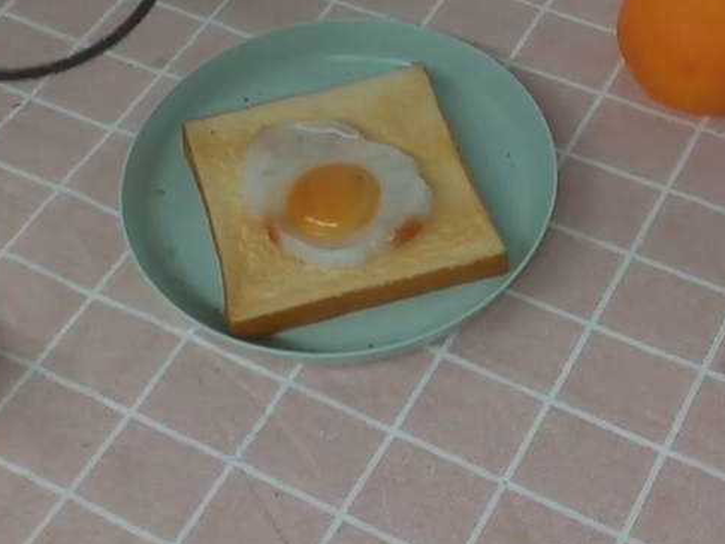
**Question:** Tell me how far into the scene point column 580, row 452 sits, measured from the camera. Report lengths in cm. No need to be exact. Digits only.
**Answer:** 52

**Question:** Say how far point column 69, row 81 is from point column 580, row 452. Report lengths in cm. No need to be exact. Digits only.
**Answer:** 31

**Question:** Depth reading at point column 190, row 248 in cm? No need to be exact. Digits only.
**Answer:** 59

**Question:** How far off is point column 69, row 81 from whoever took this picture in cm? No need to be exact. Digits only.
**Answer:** 67

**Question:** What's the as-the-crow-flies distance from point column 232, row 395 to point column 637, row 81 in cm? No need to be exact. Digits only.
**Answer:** 24

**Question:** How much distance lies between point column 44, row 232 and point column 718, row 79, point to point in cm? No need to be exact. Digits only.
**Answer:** 31

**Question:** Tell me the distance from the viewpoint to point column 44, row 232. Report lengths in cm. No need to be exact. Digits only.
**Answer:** 61

